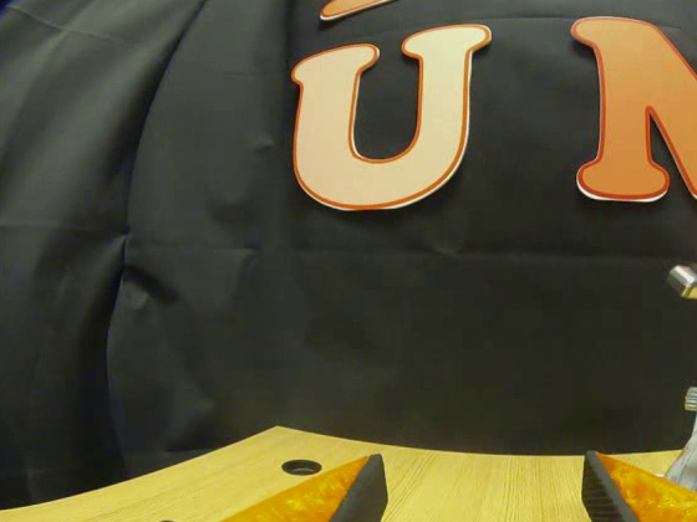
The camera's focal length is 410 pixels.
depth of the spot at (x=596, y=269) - 0.411m
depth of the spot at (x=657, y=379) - 0.381m
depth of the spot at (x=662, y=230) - 0.367m
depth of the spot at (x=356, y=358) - 0.575m
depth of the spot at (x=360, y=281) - 0.567m
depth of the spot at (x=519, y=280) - 0.458m
